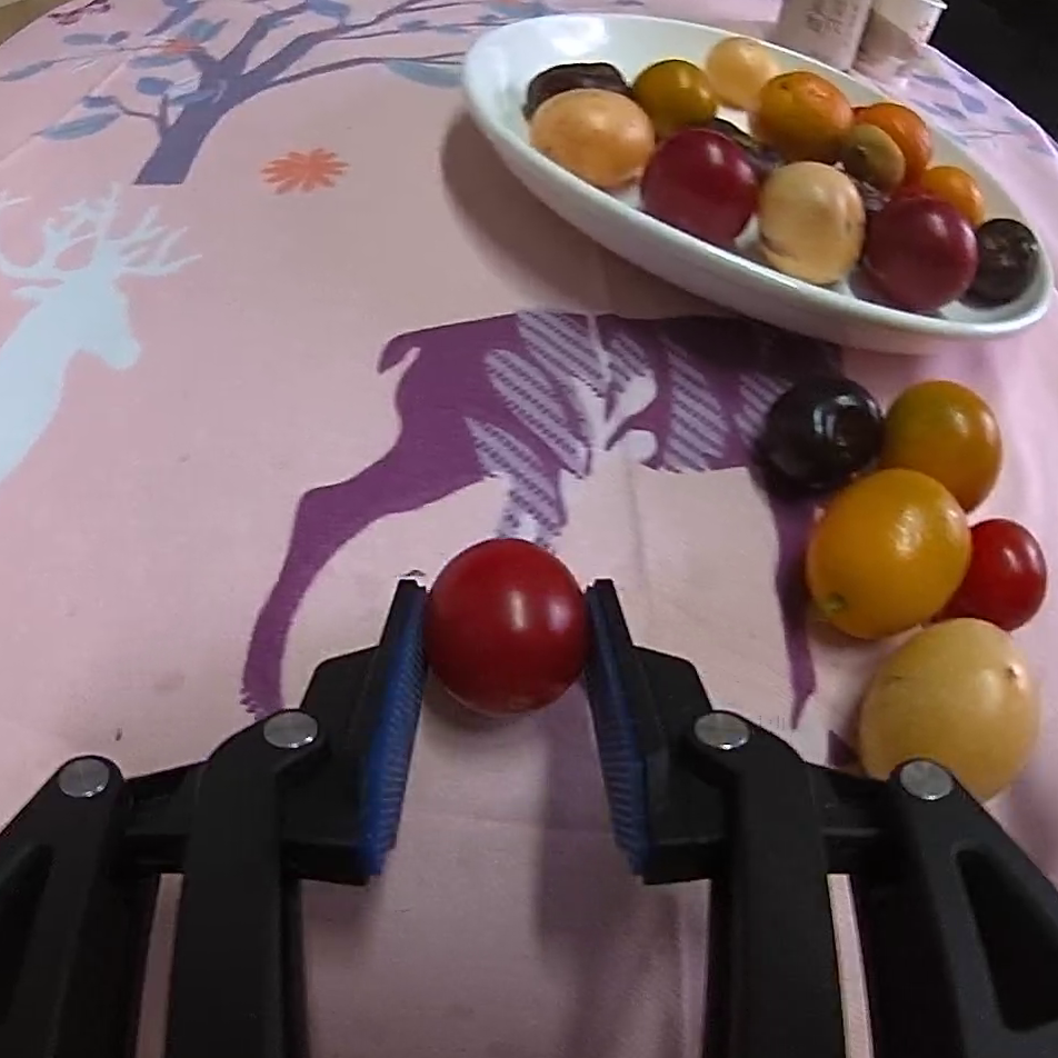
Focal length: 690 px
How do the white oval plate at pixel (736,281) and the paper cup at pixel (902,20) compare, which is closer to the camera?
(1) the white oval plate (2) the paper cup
(1) the white oval plate

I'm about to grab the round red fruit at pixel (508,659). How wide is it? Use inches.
1.1 inches

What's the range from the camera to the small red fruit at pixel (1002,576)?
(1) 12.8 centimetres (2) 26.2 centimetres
(1) 12.8 centimetres

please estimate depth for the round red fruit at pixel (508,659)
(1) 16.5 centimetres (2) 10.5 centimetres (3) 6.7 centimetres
(2) 10.5 centimetres

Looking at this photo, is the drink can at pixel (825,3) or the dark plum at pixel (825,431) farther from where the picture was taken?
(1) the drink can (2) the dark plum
(1) the drink can

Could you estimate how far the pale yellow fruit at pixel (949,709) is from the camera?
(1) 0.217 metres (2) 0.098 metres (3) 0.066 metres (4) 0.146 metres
(2) 0.098 metres

